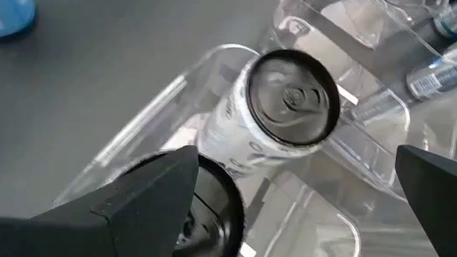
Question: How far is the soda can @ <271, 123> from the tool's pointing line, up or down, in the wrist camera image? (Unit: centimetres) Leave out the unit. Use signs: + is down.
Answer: -0.4

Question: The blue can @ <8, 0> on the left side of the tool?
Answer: Yes

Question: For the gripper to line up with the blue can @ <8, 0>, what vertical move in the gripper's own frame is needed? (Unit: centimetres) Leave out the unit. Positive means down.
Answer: -5.9

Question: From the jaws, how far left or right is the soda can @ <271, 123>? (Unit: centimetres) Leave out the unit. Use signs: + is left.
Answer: 1.0

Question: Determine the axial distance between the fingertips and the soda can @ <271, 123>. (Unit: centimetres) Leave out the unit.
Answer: 2.5

